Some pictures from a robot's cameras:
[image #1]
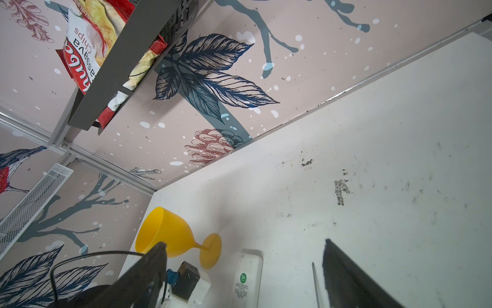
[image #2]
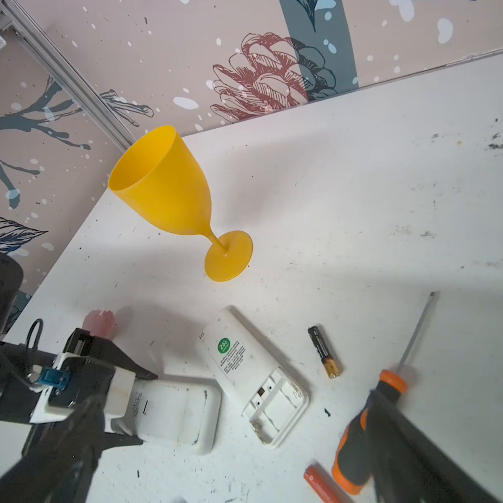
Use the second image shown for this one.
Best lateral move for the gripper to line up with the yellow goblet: left.
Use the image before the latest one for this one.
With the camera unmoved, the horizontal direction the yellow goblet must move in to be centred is right.
